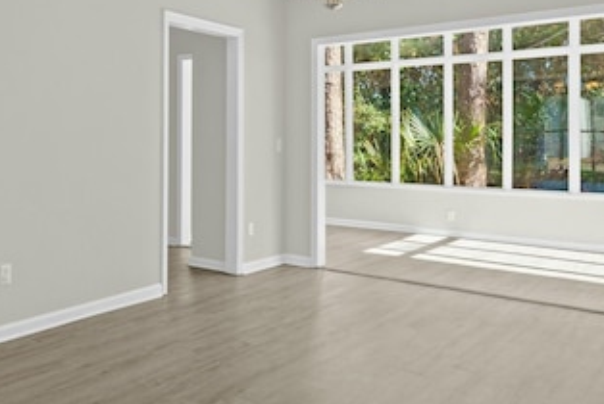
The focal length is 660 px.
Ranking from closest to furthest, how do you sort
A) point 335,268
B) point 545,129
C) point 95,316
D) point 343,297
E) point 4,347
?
point 4,347 → point 95,316 → point 343,297 → point 335,268 → point 545,129

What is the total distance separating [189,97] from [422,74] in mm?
3344

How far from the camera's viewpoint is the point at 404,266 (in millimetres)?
6657

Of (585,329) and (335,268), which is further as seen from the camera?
(335,268)

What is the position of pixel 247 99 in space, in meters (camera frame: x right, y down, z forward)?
(-0.51, -0.94, 5.92)

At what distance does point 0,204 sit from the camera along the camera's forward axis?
12.2ft

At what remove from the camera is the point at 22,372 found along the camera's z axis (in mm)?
3343

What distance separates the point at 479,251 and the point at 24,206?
17.2ft

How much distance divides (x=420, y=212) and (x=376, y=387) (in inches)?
225

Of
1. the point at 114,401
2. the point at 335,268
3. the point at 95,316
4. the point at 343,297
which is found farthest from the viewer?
the point at 335,268

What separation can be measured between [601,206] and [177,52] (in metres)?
4.97

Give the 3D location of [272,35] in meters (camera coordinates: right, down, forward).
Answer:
(-0.29, -1.58, 6.18)

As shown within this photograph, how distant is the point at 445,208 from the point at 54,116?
5.90 m

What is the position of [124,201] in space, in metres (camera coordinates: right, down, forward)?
(-1.29, -0.01, 4.65)

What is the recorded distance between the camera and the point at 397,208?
920cm

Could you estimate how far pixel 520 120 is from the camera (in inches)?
335

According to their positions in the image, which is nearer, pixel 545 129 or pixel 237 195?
pixel 237 195

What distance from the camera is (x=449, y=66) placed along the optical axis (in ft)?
29.1

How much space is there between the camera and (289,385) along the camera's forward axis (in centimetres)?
342

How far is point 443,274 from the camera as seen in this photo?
250 inches

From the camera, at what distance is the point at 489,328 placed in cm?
465

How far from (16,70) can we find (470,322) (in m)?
3.39

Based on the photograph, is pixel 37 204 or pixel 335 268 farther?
pixel 335 268
